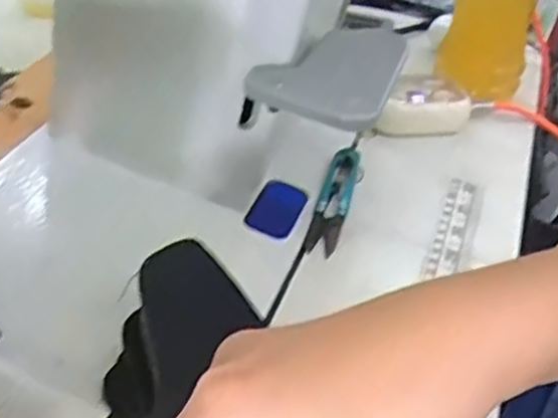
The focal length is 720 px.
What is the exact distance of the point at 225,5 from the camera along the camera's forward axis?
0.350m

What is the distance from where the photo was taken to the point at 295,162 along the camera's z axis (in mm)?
474

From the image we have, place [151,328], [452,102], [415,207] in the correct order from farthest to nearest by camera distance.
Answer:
[452,102]
[415,207]
[151,328]

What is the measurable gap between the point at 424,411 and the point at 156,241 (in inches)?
9.07

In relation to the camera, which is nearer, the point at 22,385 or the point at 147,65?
the point at 22,385

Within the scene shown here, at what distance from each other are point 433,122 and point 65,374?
321 millimetres

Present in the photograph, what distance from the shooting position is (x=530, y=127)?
555 mm

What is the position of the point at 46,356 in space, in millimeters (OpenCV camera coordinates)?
(-104, 66, 323)

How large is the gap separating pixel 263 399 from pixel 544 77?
0.538m

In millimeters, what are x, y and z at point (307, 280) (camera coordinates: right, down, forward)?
(15, 39, 396)

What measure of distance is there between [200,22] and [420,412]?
0.233m

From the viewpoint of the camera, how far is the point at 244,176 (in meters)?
0.441

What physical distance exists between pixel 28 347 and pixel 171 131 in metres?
0.142

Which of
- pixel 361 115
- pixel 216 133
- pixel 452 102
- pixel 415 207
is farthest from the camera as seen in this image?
pixel 452 102

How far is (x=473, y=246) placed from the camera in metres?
0.429

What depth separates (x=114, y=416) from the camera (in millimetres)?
304

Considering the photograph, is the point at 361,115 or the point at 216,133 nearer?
the point at 361,115

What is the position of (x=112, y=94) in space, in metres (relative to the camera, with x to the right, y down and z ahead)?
(-0.091, -0.062, 0.392)

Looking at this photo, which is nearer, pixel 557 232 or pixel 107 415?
pixel 107 415

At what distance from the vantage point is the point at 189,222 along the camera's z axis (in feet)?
1.347

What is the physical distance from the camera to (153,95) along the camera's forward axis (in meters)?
0.389

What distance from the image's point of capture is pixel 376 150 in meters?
0.498

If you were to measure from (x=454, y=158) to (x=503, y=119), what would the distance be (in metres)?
0.070
